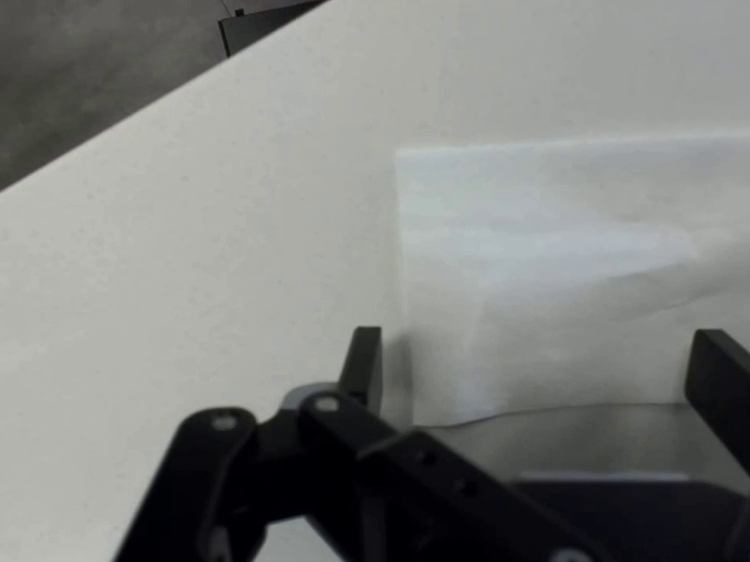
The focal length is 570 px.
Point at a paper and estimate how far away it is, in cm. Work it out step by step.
Pixel: (593, 247)
Edge pixels: (656, 139), (670, 401)
Size in pixels = √((670 - 656)² + (401 - 139)²) = 262 px
Real size ≈ 8.0 cm
Distance from the camera = focal length · real size / size in pixels = 570 · 8.0 / 262 = 17.4 cm
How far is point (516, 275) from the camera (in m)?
0.170
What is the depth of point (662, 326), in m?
0.175
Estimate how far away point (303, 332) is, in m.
0.169
